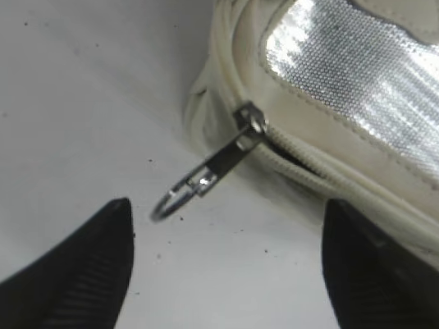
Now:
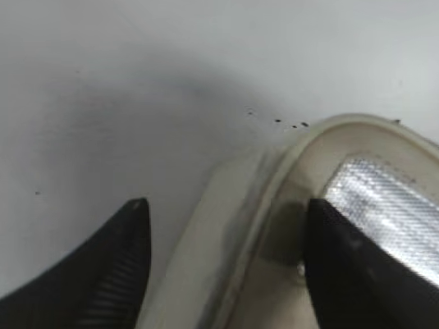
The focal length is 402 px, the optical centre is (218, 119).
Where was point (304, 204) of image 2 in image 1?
on the gripper
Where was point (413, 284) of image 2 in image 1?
on the gripper
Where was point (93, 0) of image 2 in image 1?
out of view
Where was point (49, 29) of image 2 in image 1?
out of view
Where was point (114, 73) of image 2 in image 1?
out of view
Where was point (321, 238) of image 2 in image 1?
on the gripper
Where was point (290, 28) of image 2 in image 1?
out of view
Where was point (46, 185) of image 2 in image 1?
out of view
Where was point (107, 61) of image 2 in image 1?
out of view
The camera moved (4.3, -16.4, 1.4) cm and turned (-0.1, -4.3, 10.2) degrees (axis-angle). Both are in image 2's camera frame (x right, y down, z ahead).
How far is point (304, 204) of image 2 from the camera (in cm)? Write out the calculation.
In image 1: it moves with the camera, so can't triangulate
Depth by eye ≈ 12.7 cm
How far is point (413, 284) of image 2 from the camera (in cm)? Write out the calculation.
In image 1: it moves with the camera, so can't triangulate
Depth by eye ≈ 7.6 cm
